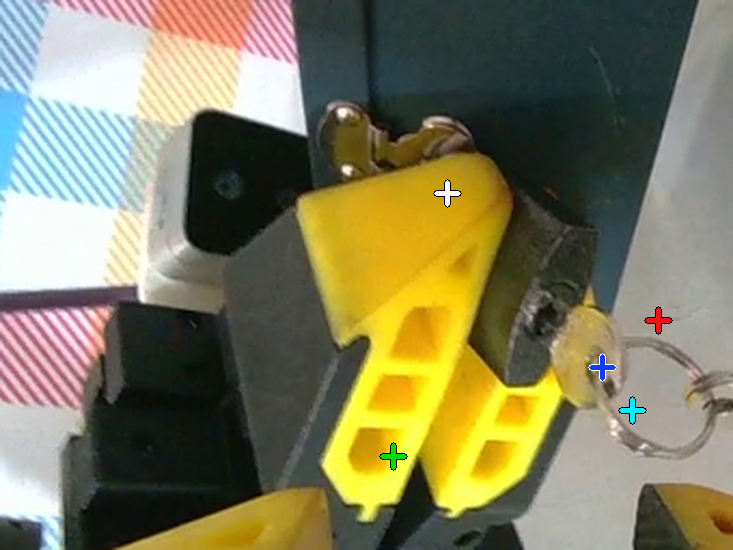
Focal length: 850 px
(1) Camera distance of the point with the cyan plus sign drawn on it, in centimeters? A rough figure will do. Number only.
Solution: 28
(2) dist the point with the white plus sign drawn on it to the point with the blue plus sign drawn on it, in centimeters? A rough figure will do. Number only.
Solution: 4
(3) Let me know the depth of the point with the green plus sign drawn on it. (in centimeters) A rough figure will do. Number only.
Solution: 15
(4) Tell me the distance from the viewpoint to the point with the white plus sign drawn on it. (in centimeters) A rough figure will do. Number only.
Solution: 14
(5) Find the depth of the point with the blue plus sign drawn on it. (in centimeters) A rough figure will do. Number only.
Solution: 14
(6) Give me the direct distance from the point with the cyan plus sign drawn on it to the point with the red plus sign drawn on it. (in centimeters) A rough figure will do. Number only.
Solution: 3
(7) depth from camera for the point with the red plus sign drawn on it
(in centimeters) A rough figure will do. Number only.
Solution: 28
